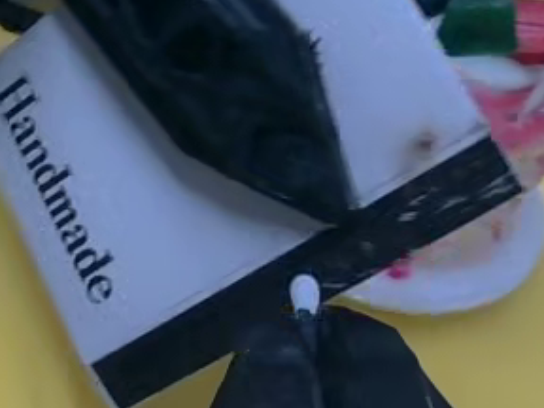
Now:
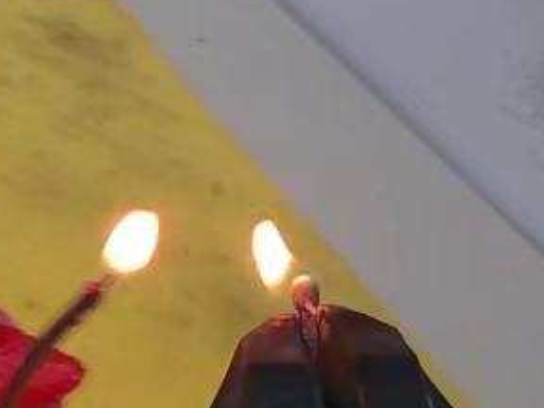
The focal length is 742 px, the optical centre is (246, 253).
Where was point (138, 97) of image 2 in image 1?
out of view
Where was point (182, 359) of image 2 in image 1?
out of view
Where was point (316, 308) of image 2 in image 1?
on the gripper
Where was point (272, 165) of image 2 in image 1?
out of view
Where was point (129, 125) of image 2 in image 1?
out of view
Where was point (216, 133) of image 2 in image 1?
out of view
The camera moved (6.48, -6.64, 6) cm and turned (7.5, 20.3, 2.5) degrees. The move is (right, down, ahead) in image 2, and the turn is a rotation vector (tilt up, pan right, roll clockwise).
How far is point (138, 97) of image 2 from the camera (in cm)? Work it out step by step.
In image 1: out of view, so can't triangulate
Depth ~ 47.9 cm
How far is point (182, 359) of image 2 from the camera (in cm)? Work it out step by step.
In image 1: out of view, so can't triangulate
Depth ~ 32.3 cm
